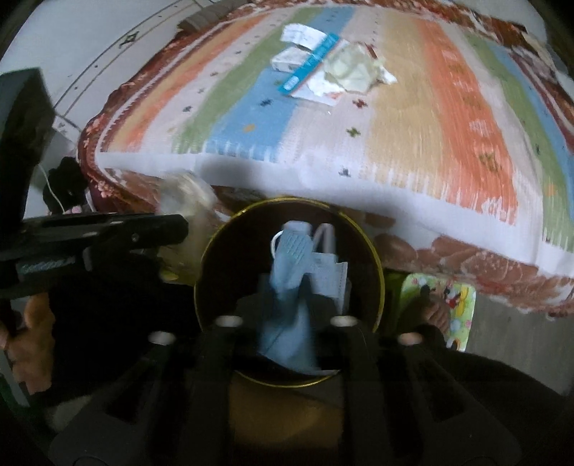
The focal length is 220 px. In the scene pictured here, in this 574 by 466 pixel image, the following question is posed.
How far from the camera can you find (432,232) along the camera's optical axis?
22.3 centimetres

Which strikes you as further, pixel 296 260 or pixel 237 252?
pixel 237 252

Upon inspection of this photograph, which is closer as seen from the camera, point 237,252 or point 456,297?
point 237,252

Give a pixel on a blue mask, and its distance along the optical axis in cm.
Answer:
[292, 251], 11.2 cm

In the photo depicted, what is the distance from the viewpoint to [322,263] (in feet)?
0.390

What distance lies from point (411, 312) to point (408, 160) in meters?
0.343

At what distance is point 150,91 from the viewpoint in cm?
50.2

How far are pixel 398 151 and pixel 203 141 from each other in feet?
0.910

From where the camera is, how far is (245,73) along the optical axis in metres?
0.371

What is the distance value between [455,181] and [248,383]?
1.197ft

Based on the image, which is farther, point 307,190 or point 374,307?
point 307,190

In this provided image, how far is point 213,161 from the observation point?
11.82 inches

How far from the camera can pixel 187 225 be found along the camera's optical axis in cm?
13.1

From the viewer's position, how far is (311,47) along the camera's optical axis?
300 millimetres

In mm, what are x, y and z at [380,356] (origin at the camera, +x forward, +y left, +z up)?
(61, -33, -45)

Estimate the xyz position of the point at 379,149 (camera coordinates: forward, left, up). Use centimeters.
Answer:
(22.3, -10.8, 8.7)

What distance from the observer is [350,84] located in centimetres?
25.8

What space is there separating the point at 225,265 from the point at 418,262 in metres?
0.300
